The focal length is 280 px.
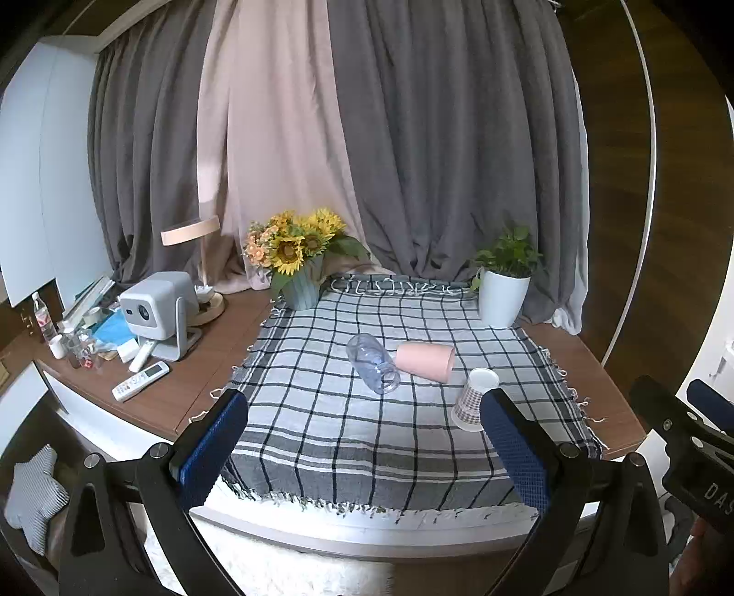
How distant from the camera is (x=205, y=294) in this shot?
772mm

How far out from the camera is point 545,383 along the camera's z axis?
1.647 ft

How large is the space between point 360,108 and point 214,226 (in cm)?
51.2

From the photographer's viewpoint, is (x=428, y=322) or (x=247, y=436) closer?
(x=247, y=436)

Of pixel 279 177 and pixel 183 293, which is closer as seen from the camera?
pixel 183 293

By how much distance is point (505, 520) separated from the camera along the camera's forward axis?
43.1 centimetres

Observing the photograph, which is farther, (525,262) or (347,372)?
(525,262)

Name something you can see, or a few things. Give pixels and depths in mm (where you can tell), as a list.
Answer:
- sunflower vase (301, 266)
- projector (158, 314): 497 mm
- remote (141, 381): 470 mm
- white plant pot (504, 294): 651 mm

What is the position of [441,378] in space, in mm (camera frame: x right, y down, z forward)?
(144, 126, 503)

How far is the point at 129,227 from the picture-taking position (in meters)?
0.793

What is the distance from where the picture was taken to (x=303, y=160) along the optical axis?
2.347 feet

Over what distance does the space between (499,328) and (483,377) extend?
35.1cm

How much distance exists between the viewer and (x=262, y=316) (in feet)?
2.521

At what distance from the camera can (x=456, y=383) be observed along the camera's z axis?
0.528 metres

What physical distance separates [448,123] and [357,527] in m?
1.000

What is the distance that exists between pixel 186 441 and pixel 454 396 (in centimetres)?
49.7

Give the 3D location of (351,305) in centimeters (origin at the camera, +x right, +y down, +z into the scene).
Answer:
(-3.5, -1.7, 81.4)

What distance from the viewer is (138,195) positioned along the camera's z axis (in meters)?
0.700
